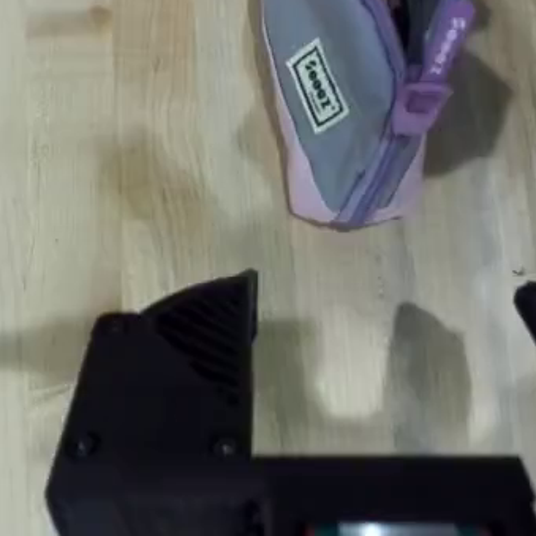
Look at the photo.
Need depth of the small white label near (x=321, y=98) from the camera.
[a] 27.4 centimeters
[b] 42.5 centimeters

[a]

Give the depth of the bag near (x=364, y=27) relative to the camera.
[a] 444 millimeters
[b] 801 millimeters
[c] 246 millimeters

[c]

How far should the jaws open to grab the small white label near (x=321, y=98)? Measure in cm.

1.9 centimeters

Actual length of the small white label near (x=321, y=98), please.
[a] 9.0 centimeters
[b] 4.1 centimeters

[b]

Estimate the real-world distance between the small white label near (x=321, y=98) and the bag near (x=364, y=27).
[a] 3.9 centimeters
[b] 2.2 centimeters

[a]

